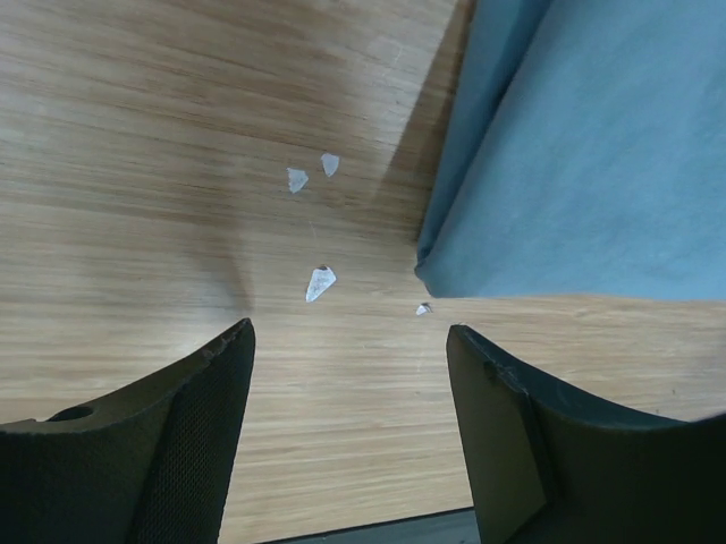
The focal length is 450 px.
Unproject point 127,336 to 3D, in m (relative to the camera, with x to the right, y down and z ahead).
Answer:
(-0.078, 0.020, 0.145)

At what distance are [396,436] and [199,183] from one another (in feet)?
0.589

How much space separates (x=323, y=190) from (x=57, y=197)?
2.68 inches

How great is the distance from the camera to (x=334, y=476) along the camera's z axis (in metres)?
0.254

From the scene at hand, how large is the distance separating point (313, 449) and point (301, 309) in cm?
10.3

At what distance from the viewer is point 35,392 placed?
15.0cm

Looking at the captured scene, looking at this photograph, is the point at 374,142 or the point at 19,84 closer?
the point at 19,84

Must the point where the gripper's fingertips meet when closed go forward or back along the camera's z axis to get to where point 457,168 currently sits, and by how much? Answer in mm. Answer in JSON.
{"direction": "back", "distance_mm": 22}

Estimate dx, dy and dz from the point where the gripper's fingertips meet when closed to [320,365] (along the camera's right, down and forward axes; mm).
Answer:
(-15, 19, 34)

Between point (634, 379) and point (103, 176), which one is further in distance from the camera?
point (634, 379)

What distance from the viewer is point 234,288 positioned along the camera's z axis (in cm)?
14.5

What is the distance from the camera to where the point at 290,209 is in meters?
0.131

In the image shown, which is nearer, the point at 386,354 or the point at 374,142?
the point at 374,142

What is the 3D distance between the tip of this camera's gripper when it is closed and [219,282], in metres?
0.046

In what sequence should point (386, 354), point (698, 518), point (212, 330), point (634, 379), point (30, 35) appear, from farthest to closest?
point (634, 379) → point (386, 354) → point (212, 330) → point (30, 35) → point (698, 518)

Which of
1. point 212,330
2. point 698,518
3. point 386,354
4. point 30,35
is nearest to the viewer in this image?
point 698,518

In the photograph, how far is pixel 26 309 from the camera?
12.8cm

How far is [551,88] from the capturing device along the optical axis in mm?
110

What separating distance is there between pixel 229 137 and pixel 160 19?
0.029 metres

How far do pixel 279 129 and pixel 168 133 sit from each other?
1.06 inches

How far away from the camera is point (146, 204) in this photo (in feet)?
0.386

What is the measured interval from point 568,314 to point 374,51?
15.8cm

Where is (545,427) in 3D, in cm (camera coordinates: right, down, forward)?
(3.0, 2.5, 7.4)

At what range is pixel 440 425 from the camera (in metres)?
0.250

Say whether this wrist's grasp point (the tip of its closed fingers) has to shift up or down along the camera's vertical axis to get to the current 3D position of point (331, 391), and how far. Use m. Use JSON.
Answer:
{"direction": "down", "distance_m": 0.034}

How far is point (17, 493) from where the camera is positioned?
0.048m

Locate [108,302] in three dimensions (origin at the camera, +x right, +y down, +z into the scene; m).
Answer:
(-0.078, 0.008, 0.135)
